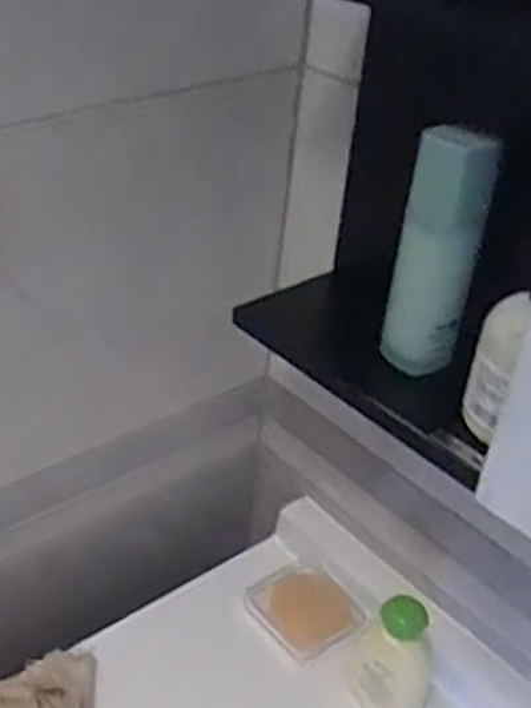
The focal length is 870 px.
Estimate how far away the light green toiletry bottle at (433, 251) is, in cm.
54.8
